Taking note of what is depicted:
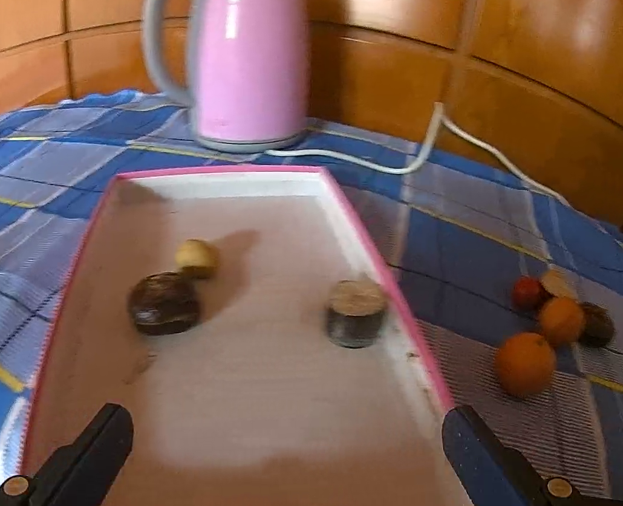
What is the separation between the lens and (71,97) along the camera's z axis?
67.9 cm

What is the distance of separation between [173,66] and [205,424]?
644mm

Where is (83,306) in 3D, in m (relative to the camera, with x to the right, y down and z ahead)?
(-0.141, 0.030, 0.197)

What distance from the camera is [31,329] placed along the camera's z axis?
0.185 m

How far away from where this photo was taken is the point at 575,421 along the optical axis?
187mm

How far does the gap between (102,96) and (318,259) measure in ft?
2.203

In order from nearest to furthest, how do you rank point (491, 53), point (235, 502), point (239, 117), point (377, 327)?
point (235, 502), point (377, 327), point (239, 117), point (491, 53)

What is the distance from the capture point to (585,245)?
1.287ft

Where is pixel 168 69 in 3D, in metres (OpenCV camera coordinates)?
(-0.159, -0.217, 0.370)

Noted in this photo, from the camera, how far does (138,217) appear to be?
0.291m

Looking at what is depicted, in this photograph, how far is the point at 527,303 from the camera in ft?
0.880

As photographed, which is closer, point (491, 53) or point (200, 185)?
point (200, 185)

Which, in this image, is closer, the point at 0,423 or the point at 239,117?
the point at 0,423

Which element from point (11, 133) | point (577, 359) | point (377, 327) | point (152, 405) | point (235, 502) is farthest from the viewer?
point (11, 133)

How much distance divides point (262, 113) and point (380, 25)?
25.4cm

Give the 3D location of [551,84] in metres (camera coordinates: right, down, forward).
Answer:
(0.366, -0.267, 0.437)

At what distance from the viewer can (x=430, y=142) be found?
412 millimetres

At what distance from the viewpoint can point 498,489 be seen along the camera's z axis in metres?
0.066

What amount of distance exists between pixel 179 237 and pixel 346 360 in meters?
0.160

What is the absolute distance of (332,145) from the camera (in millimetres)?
473

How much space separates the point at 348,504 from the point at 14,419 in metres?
0.182

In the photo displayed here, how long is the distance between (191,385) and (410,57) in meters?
0.528

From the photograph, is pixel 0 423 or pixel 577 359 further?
pixel 577 359
